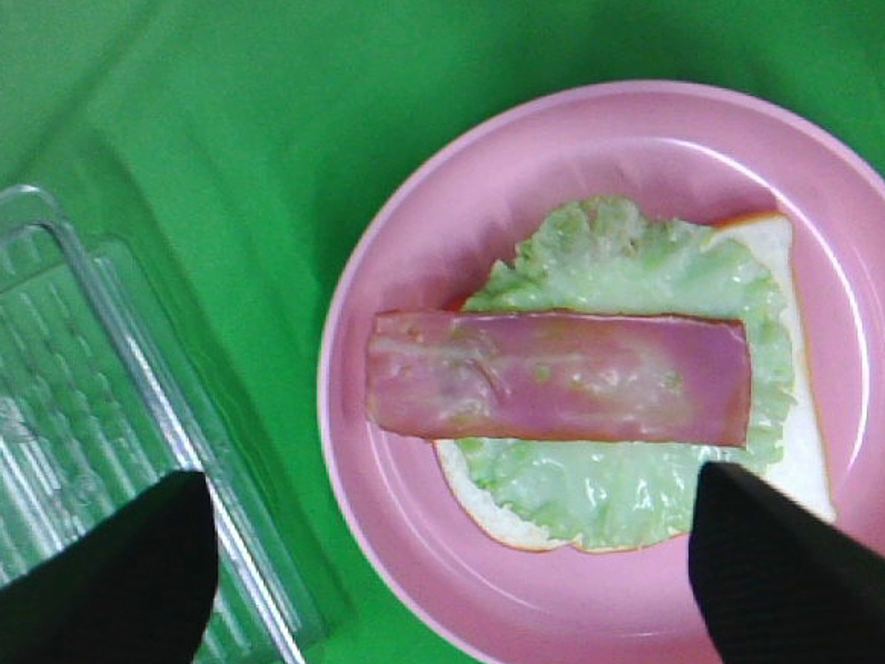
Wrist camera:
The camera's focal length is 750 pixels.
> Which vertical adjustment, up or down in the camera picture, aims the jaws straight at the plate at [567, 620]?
Down
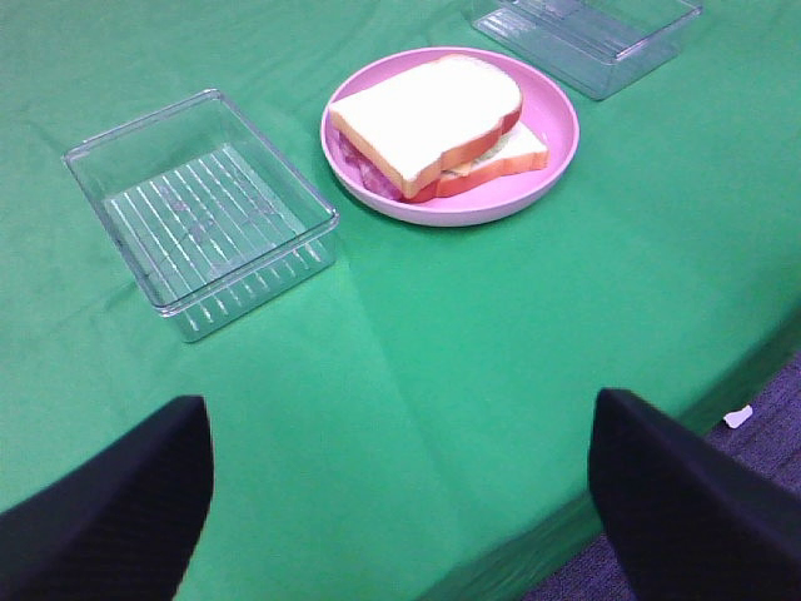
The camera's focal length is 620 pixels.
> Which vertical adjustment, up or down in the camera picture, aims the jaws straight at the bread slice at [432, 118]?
Up
